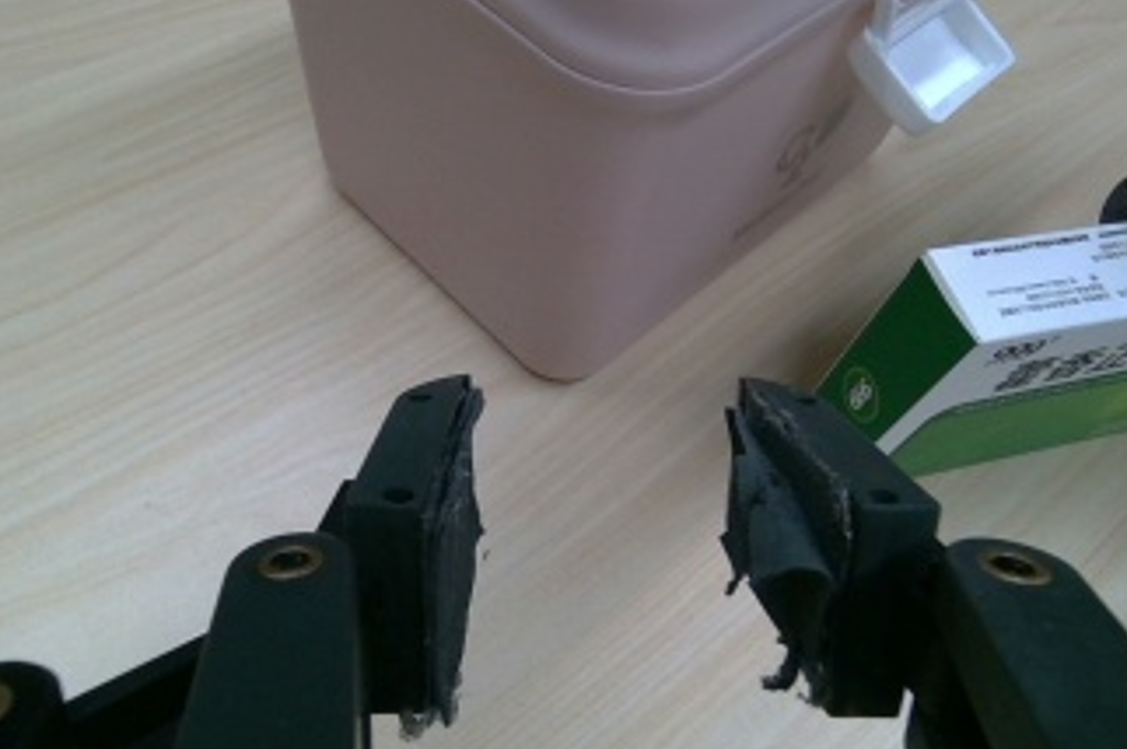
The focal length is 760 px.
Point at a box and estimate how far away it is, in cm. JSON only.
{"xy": [582, 131], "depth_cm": 17.0}
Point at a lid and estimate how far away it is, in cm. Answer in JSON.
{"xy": [649, 36], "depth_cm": 15.0}
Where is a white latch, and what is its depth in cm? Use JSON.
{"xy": [929, 54], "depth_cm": 20.3}
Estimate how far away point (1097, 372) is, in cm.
21.4
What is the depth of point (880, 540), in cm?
7.5
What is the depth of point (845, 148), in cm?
29.2
